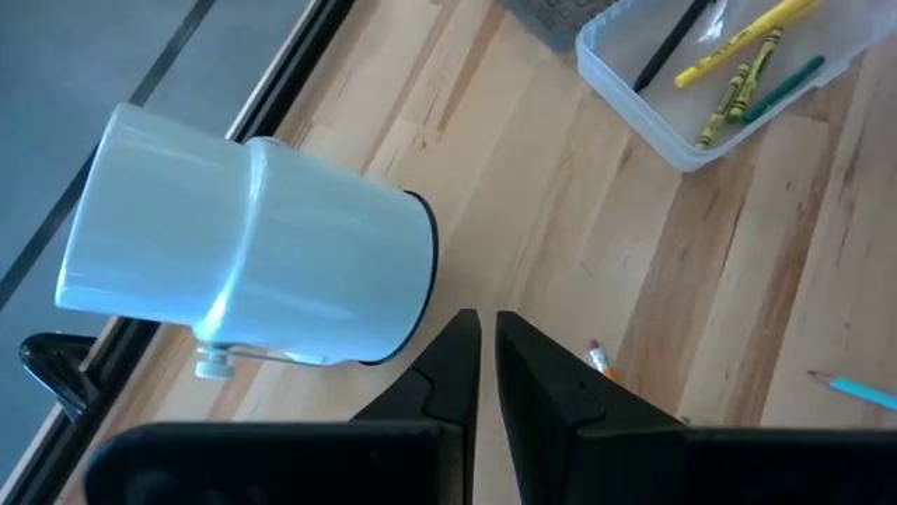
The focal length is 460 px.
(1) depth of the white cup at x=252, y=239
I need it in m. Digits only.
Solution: 0.191
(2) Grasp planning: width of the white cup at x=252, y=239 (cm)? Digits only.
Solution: 14.9
